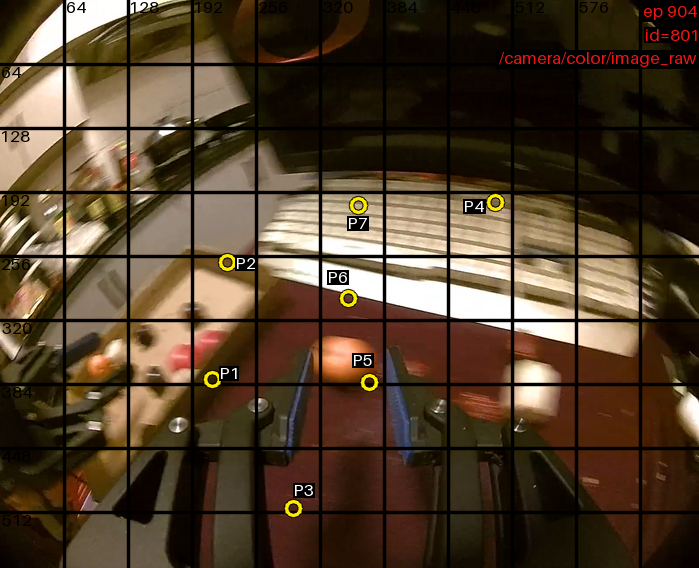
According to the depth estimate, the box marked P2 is 285 mm from the camera.
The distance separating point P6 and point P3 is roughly 178 mm.
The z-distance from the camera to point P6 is 242 mm.
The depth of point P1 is 197 mm.
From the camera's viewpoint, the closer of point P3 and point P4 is point P3.
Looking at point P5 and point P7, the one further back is point P7.
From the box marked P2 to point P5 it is 207 mm.
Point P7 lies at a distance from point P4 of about 147 mm.
